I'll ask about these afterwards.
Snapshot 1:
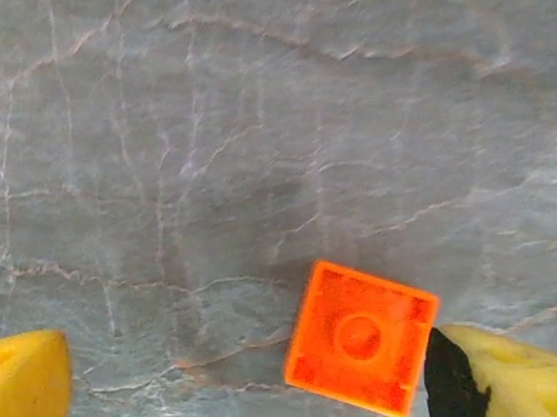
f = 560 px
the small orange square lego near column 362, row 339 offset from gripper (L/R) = 3.1cm to the right
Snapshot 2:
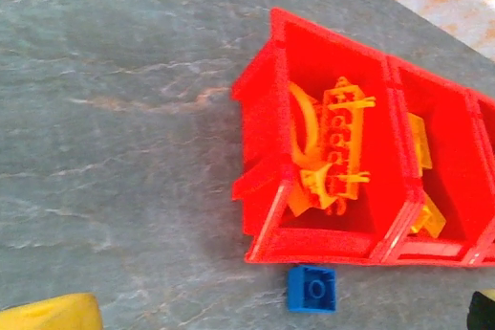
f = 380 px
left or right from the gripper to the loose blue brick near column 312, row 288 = Right
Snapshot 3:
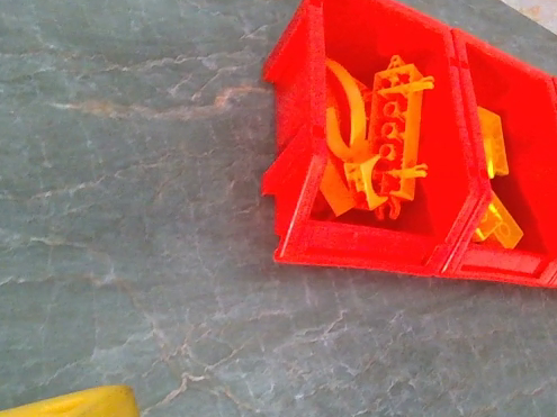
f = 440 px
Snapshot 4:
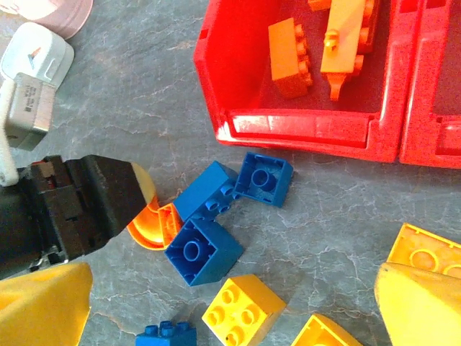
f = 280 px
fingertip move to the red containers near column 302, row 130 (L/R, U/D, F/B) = 4.3cm to the right; 1.8cm up; 10.0cm forward
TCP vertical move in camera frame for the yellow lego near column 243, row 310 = Down
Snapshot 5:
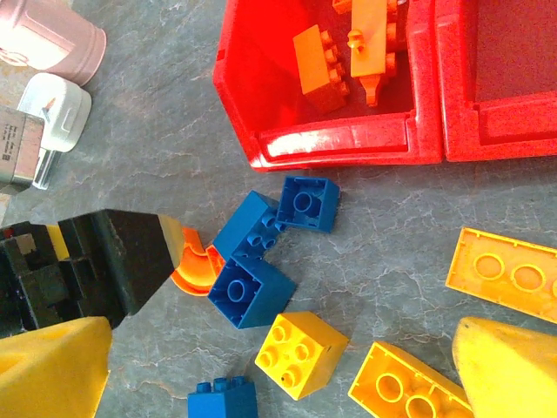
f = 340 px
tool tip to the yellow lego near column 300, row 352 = 9.2cm
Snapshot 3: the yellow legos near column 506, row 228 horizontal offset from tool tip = 13.1cm to the right
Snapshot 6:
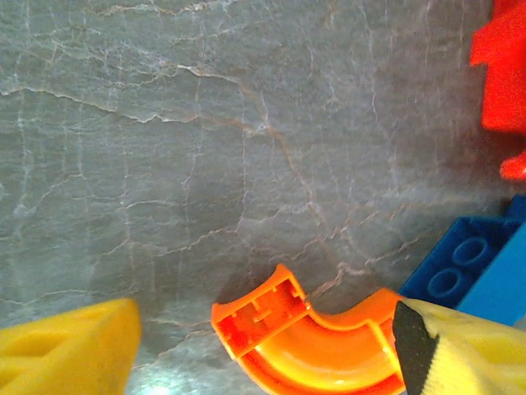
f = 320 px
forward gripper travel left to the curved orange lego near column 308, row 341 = 1.4cm
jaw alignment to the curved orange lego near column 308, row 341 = 1.7cm to the right; 2.6cm down
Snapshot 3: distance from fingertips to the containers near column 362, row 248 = 18.3cm
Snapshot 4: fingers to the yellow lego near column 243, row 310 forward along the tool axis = 4.1cm
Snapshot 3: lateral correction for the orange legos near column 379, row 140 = Right
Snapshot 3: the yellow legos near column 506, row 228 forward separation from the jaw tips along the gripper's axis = 27.4cm
